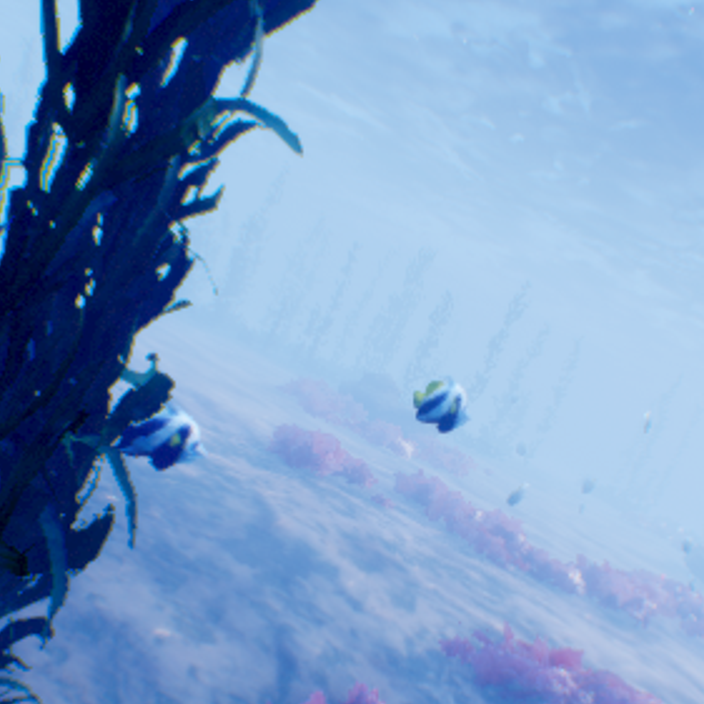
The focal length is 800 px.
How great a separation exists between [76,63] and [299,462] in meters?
12.1

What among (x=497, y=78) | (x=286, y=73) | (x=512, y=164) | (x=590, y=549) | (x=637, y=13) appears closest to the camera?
(x=637, y=13)

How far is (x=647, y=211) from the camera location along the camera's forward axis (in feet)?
114

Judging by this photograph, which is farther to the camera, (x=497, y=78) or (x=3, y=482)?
(x=497, y=78)

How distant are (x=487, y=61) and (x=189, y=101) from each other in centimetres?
2628

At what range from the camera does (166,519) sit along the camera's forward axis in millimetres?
9682

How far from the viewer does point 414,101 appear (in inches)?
1410

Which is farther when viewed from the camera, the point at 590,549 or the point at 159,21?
the point at 590,549

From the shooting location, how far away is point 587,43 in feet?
76.3

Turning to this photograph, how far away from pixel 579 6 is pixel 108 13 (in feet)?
70.4

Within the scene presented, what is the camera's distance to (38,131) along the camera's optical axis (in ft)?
9.50

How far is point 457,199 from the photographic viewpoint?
50.2 meters

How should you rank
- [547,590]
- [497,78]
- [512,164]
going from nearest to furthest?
[547,590] → [497,78] → [512,164]

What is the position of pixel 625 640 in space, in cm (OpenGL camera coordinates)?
(461, -488, -1269)

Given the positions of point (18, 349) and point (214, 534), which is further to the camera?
point (214, 534)

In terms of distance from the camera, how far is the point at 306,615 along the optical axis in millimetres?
8984

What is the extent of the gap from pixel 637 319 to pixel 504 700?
5573 cm

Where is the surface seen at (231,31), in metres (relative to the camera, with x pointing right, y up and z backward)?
(-0.51, 1.38, -3.81)

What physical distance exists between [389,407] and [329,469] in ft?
46.0

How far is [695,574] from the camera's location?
27134 millimetres

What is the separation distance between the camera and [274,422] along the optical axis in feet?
63.3

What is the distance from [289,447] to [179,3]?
11390 millimetres

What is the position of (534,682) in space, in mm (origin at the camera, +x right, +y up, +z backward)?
(2201, -3984, -9037)
